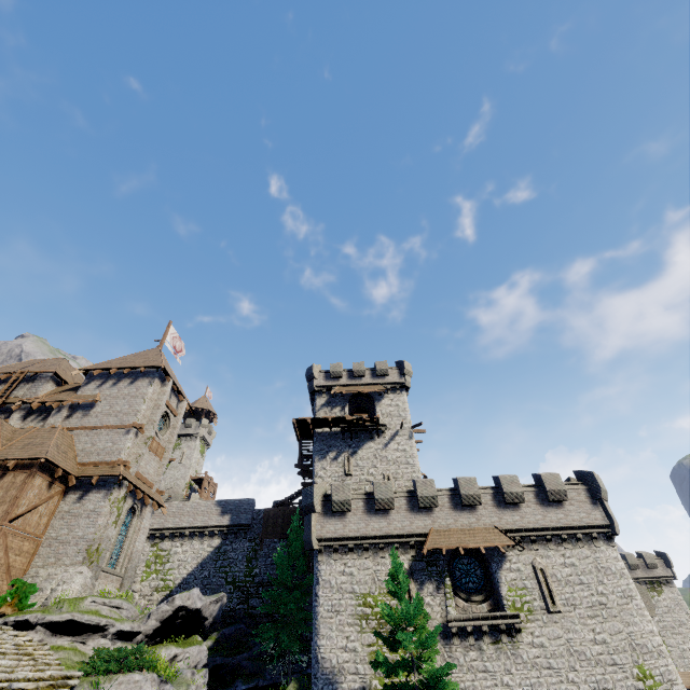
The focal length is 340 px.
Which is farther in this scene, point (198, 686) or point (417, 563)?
point (417, 563)

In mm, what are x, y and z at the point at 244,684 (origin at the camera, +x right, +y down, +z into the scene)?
(-7054, 23726, 24141)

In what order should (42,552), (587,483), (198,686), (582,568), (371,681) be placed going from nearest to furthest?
(198,686) → (371,681) → (42,552) → (582,568) → (587,483)

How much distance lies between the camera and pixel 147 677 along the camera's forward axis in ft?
38.4

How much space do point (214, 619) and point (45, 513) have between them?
1320cm

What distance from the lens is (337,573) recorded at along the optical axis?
21859 millimetres

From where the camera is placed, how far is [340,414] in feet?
117

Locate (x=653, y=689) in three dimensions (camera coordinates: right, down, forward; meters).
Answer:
(16.21, 18.08, 18.11)

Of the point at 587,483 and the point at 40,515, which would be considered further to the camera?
the point at 587,483

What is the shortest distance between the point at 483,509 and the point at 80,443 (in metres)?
28.8

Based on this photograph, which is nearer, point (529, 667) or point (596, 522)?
point (529, 667)

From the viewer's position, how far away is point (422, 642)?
54.3 feet

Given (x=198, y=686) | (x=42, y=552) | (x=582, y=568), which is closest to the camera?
(x=198, y=686)

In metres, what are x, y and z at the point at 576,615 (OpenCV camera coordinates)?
(13.54, 15.82, 20.20)

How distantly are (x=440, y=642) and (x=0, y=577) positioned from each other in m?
23.9

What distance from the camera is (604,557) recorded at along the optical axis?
22.0 metres

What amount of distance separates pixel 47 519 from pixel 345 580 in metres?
18.5

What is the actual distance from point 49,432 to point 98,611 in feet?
38.4

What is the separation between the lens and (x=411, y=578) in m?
21.5

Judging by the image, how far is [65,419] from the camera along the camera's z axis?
26.0m

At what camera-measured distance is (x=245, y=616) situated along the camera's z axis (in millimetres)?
31000

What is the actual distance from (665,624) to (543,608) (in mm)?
43186

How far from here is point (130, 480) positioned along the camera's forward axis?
2353 centimetres
